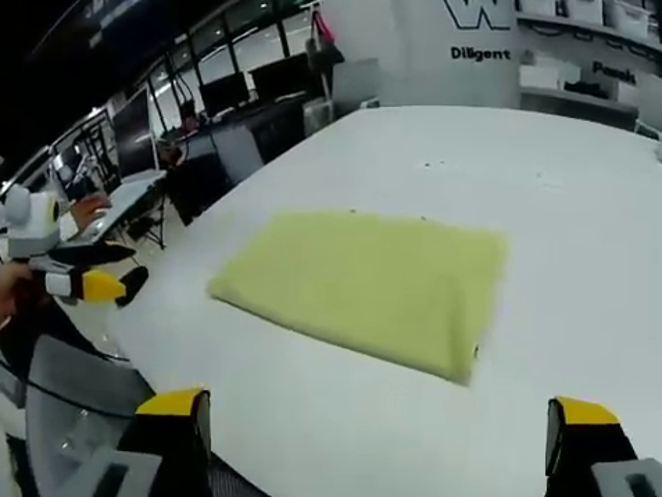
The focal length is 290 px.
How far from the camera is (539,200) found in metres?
0.379

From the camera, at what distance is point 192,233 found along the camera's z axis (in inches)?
23.93

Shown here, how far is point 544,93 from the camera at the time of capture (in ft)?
4.446

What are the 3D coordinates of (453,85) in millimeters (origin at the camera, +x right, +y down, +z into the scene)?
(1040, -1504, 2184)

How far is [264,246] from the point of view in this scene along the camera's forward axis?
466 mm

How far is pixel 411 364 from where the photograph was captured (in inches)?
9.58

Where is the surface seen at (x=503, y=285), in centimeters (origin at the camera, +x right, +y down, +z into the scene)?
(18.7, 3.9, 27.9)

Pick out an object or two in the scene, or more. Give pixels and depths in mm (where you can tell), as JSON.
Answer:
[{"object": "folded yellow garment", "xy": [364, 282], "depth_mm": 340}, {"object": "broad white table", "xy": [634, 265]}]

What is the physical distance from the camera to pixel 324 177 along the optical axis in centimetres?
63.1

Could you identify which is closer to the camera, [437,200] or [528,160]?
[437,200]

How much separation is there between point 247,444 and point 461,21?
288.6 cm

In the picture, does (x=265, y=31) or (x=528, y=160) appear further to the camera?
(x=265, y=31)

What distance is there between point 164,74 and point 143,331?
20.365 feet

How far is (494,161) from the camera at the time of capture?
51.3 centimetres

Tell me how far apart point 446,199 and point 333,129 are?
65.3 centimetres

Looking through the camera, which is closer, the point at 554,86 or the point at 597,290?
the point at 597,290

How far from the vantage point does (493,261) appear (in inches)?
12.09

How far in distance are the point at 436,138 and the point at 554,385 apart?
65.7cm
